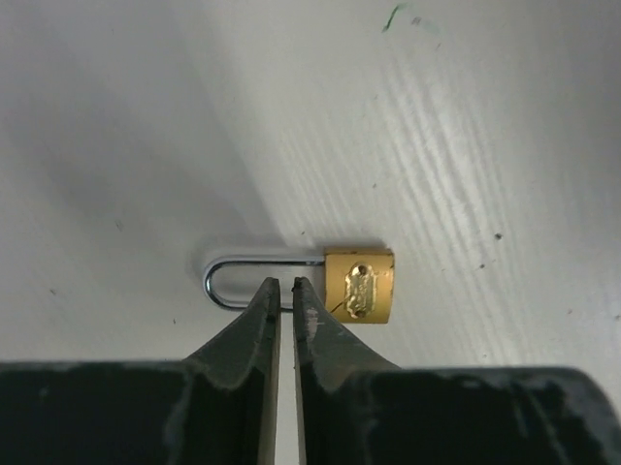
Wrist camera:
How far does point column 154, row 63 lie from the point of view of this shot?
about 14.2 centimetres
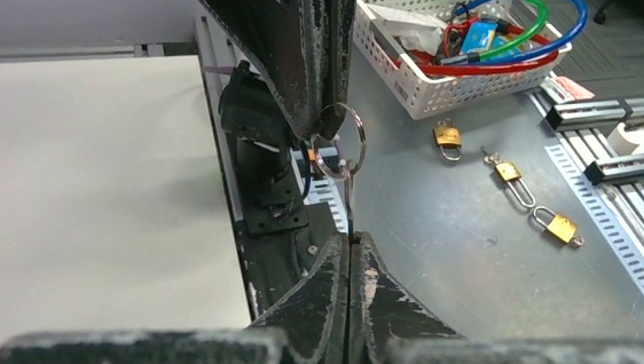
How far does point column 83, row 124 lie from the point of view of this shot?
about 62.2 centimetres
